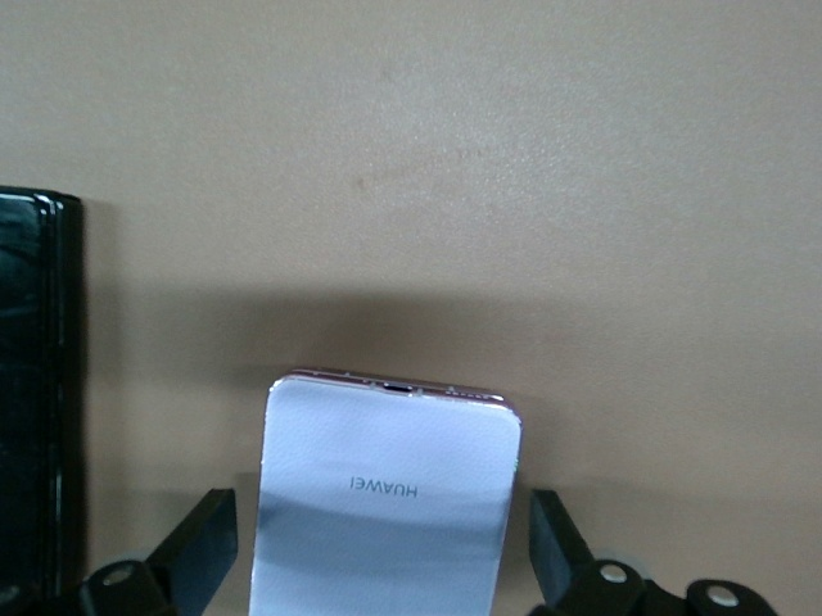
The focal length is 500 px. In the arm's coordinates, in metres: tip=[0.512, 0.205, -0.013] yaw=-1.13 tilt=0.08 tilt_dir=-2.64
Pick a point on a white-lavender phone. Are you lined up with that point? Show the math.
White-lavender phone: at (385, 507)
Where the gripper would land: (383, 501)
Offset right in the image ≈ 0.002 m
Offset up in the image ≈ 0.008 m
Image right, in the arm's axes = (cos(yaw), sin(yaw)) = (cos(-1.13), sin(-1.13)) = (0.427, -0.904)
Image up, in the arm's axes = (-sin(yaw), cos(yaw)) = (0.904, 0.427)
Move = offset right × image right + offset up × image up = 0.002 × (0.427, -0.904) + 0.008 × (0.904, 0.427) = (0.008, 0.002) m
New position = tip + move = (0.512, 0.205) + (0.008, 0.002) = (0.520, 0.207) m
Distance to move = √(0.008² + 0.002²) = 0.008 m
Lined up (within 0.02 m)? 0.008 < 0.02, so yes
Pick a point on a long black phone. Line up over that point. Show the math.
Long black phone: at (34, 385)
Where the gripper would land: (383, 501)
Offset right in the image ≈ -0.101 m
Offset up in the image ≈ 0.046 m
Image right, in the arm's axes = (cos(yaw), sin(yaw)) = (cos(-1.13), sin(-1.13)) = (0.427, -0.904)
Image up, in the arm's axes = (-sin(yaw), cos(yaw)) = (0.904, 0.427)
Move = offset right × image right + offset up × image up = -0.101 × (0.427, -0.904) + 0.046 × (0.904, 0.427) = (-0.002, 0.111) m
New position = tip + move = (0.512, 0.205) + (-0.002, 0.111) = (0.510, 0.316) m
Distance to move = √((-0.002)² + 0.111²) = 0.111 m
Lined up already (within 0.02 m)? 0.111 ≥ 0.02, so no
